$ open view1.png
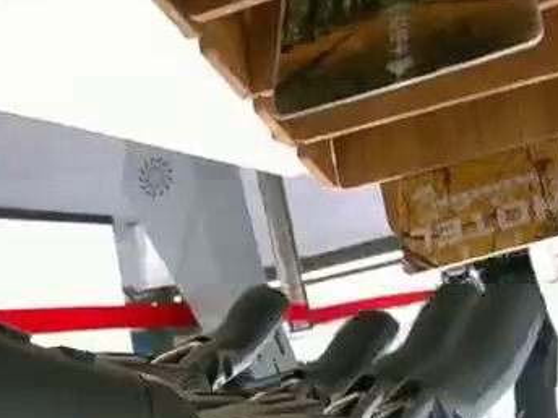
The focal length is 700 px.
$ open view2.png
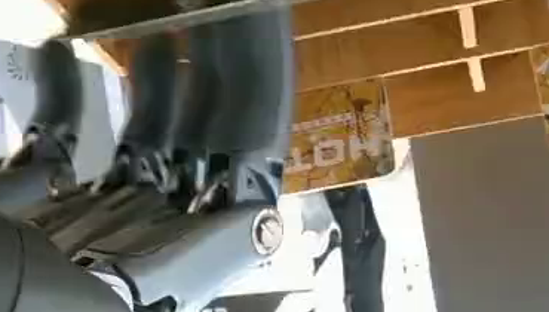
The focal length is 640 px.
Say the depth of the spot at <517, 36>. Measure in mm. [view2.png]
182 mm
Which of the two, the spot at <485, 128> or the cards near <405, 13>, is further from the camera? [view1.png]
the spot at <485, 128>
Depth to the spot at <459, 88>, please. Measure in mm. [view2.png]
213 mm
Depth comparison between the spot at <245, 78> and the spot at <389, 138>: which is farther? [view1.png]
the spot at <389, 138>
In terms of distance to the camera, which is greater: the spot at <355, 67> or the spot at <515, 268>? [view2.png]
the spot at <515, 268>
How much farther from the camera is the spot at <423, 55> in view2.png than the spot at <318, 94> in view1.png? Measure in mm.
52 mm
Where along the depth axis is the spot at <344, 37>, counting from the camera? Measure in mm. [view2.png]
195 mm
